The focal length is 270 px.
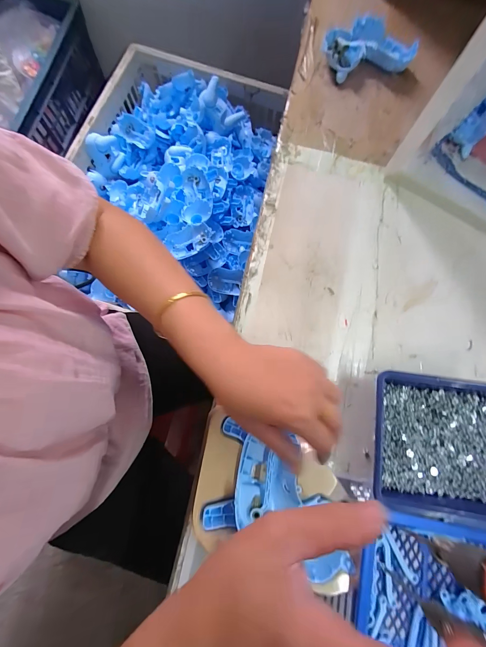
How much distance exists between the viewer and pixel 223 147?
0.824 metres

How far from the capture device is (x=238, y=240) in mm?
745

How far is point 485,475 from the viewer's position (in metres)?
0.298

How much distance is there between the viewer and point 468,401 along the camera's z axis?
0.312 meters

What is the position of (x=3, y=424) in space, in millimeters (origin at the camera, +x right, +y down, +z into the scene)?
(-145, 62, 164)

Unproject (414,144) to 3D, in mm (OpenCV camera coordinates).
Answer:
(244, -254, 391)

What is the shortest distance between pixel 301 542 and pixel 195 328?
159 millimetres

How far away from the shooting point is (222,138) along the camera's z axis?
2.735 feet

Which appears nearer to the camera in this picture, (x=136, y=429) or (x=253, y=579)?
(x=253, y=579)

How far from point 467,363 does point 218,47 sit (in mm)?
1034

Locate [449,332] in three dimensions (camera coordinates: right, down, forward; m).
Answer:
(0.296, 0.014, 0.385)

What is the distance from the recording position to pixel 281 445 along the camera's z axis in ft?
0.766

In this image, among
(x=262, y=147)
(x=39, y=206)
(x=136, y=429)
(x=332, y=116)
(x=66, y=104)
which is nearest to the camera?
(x=39, y=206)

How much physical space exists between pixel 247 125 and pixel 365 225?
2.281 feet

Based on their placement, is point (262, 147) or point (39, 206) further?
point (262, 147)

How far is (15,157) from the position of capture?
208 millimetres

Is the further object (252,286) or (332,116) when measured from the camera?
(332,116)

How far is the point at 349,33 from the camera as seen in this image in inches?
18.43

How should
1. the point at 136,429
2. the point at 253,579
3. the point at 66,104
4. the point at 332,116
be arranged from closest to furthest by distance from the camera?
the point at 253,579 → the point at 136,429 → the point at 332,116 → the point at 66,104

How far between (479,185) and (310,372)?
1.461 ft

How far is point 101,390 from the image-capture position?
25.6cm

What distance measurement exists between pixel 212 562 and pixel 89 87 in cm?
149.9

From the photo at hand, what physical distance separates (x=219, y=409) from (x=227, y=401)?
0.122 meters
